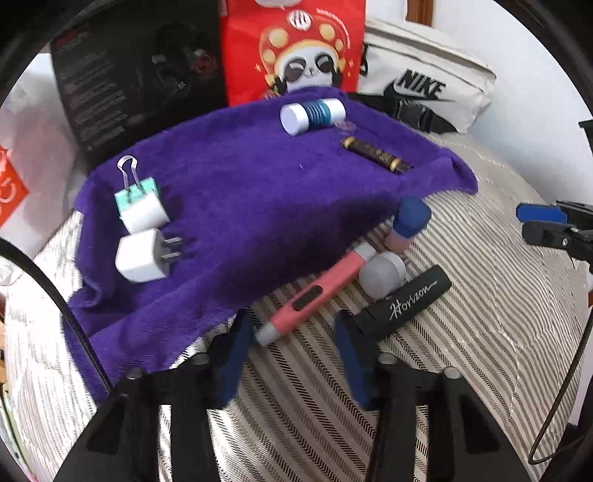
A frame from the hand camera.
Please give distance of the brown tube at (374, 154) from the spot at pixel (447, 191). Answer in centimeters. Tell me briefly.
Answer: About 9.1cm, straight-line.
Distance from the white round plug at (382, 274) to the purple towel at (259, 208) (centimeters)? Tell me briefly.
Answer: Somewhere around 10.1cm.
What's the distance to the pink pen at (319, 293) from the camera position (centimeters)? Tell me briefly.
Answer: Roughly 12.1cm from the viewpoint.
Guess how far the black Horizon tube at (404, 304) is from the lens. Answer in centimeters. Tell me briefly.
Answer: I'd estimate 12.0cm.
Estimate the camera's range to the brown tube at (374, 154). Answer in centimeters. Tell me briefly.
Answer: Approximately 20.3cm.
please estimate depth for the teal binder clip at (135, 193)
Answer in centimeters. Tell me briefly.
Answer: 15.9cm, roughly.
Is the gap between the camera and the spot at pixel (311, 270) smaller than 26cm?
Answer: yes
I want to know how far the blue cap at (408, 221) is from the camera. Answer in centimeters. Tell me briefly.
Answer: 12.6cm or so.
